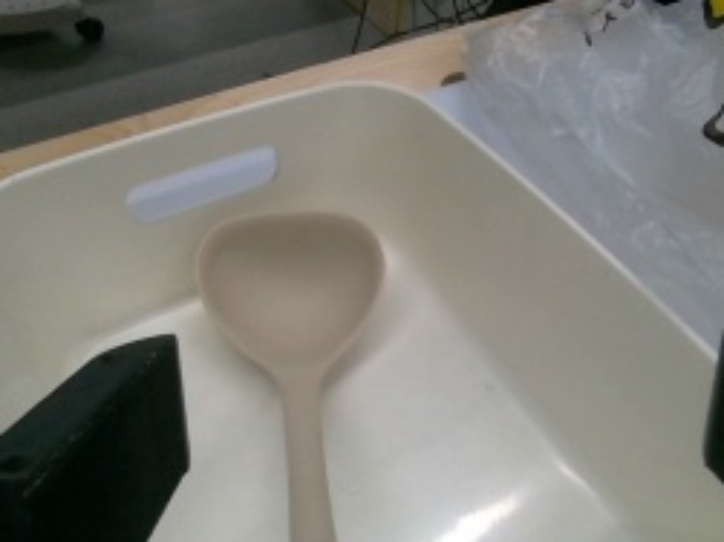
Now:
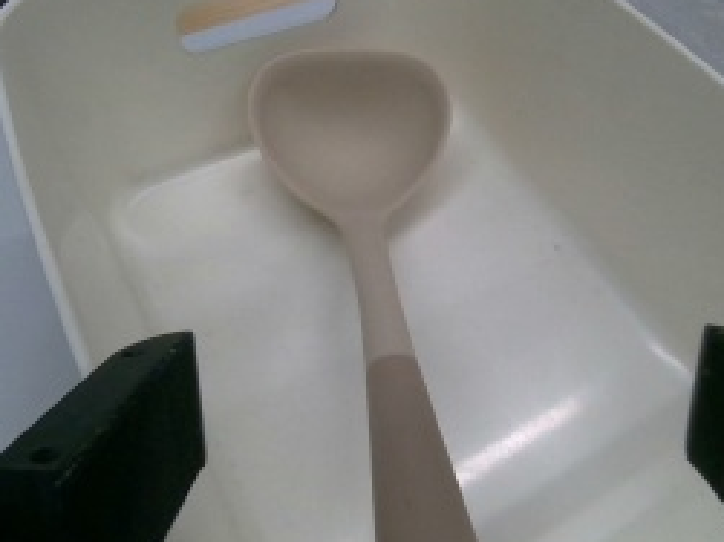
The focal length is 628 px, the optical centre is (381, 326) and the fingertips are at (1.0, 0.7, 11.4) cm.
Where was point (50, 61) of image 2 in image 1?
[7, 246]
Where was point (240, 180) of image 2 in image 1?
[186, 330]
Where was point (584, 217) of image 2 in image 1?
[510, 359]
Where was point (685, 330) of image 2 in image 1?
[603, 466]
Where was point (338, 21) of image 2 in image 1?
[278, 186]
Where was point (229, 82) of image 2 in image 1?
[177, 243]
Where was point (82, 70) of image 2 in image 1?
[37, 248]
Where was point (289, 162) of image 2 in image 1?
[233, 318]
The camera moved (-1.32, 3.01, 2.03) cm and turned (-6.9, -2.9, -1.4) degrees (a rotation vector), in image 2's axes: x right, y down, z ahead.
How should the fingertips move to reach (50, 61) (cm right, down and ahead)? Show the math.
In image 1: (7, 246)
Lens distortion: small
Corrected for the turn = (7, 246) rotated by (6.9, 2.9, 1.4) degrees = (44, 162)
Disparity in y = 162 - 61 = 101 px
Pixels from centre = 162 - 326 = -164 px
Depth = (focal length · move down - pixels from centre · move ahead) / disparity = (628 · 3.01 - (-164) · 2.03) / 101 = (1890.28 - (-332.92)) / 101 = 2223.2 / 101 = 22.0 cm
Right of the camera ≈ -11.7 cm
Down from the camera ≈ -9.4 cm
Offset = (right, down, depth) - fingertips = (-11.7, -9.4, 22.0) - (1.0, 0.7, 11.4) = (-12.7, -10.1, 10.6) cm
Would closing now pinch that exact spot? no
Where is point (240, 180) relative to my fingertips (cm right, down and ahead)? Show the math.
In image 1: (186, 330)
Lens distortion: small
Corrected for the turn = (186, 330) rotated by (6.9, 2.9, 1.4) degrees = (220, 250)
Disparity in y = 250 - 180 = 70 px
Pixels from centre = 250 - 326 = -76 px
Depth = (focal length · move down - pixels from centre · move ahead) / disparity = (628 · 3.01 - (-76) · 2.03) / 70 = (1890.28 - (-154.28)) / 70 = 2044.56 / 70 = 29.2 cm
Right of the camera = (x - centre x) · depth / focal length = (240 - 381) · 29.2 / 628 = -6.6 cm
Down from the camera = (y - centre y) · depth / focal length = (180 - 326) · 29.2 / 628 = -6.8 cm
Offset = (right, down, depth) - fingertips = (-6.6, -6.8, 29.2) - (1.0, 0.7, 11.4) = (-7.6, -7.5, 17.8) cm
Would closing now pinch that exact spot? no
